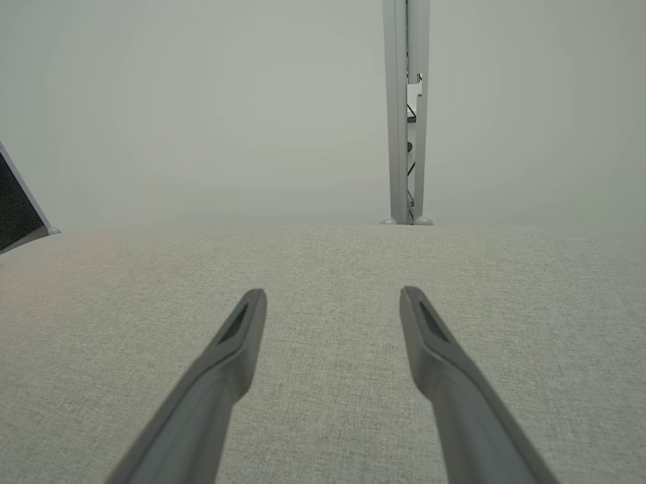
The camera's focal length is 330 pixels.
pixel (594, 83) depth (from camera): 0.479 m
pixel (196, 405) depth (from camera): 0.067 m
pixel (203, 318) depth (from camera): 0.274 m
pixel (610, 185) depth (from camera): 0.547 m
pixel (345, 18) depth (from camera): 0.513 m
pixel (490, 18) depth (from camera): 0.473 m
